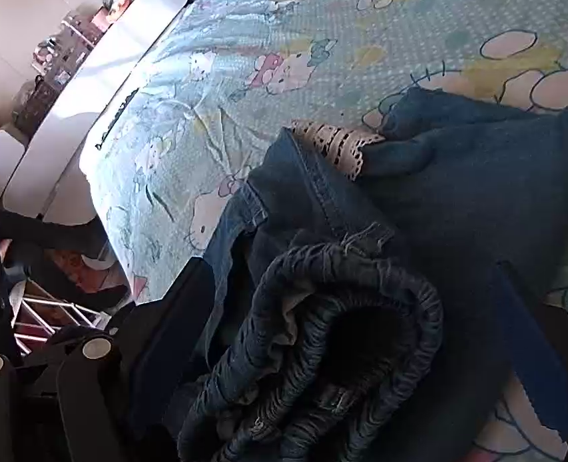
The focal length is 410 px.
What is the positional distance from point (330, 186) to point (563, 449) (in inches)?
5.98

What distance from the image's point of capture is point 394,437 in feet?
0.446

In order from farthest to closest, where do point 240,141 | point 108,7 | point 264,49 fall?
1. point 108,7
2. point 264,49
3. point 240,141

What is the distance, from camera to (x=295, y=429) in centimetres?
13.4

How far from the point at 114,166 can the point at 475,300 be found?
2.001 ft

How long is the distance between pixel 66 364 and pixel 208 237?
250mm

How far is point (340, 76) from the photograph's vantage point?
31.0cm

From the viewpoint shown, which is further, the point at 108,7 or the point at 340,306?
the point at 108,7

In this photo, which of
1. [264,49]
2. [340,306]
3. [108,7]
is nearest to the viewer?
[340,306]

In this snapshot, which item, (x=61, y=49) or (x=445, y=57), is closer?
(x=445, y=57)

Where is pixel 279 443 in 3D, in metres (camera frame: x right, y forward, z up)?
(-0.005, 0.143, -0.082)

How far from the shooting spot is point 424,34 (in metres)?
0.260

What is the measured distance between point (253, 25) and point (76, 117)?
4.030 feet

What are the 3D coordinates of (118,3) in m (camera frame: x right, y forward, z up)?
(-0.742, 1.437, 0.910)

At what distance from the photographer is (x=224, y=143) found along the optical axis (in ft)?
1.275

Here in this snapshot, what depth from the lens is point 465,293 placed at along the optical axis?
14.0cm

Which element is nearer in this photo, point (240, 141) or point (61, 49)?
point (240, 141)

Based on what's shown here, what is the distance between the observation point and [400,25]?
28.7 cm

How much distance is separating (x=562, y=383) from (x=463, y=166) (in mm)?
117

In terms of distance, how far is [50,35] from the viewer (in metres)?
1.502

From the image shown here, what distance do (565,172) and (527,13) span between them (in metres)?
0.143

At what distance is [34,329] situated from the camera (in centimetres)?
125.0

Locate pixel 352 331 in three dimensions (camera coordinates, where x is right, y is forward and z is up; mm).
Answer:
(23, 140, -36)
